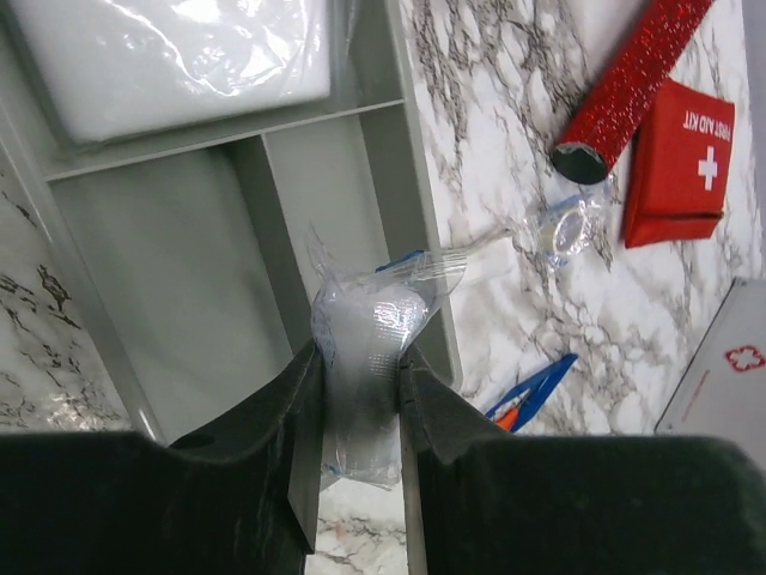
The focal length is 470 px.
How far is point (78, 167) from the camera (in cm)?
15.1
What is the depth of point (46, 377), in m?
0.16
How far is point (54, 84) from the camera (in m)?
0.13
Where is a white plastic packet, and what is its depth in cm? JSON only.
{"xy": [368, 316], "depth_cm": 13.5}
